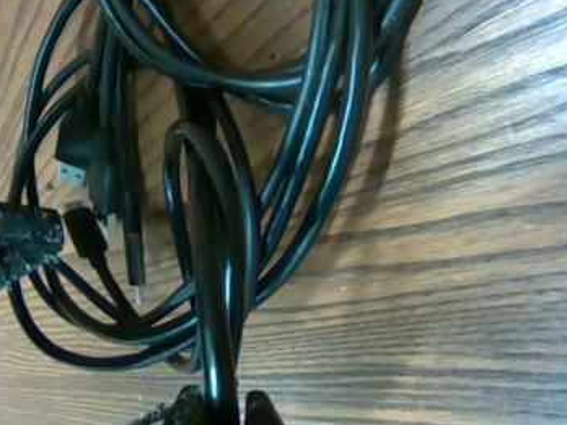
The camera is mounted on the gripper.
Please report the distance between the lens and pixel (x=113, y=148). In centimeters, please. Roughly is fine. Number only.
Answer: 19
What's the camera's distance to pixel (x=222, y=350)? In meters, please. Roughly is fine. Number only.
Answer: 0.09
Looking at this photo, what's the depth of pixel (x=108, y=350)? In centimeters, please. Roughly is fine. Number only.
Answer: 26
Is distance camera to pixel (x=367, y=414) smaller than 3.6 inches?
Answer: no
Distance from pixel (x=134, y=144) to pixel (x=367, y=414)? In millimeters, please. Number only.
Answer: 124
